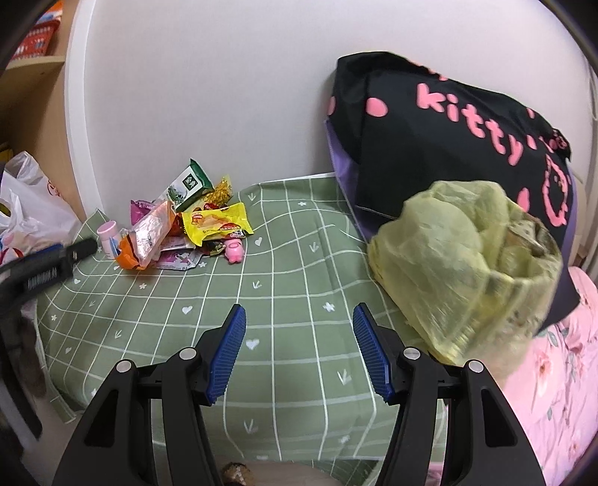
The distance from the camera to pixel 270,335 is 25.3 centimetres.
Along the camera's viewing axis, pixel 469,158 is 29.8 centimetres out.
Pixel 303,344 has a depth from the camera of 24.2 centimetres.
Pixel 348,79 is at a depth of 30.5 centimetres.
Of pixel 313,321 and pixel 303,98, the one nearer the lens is pixel 313,321.
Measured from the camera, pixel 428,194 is 24.4 centimetres away.
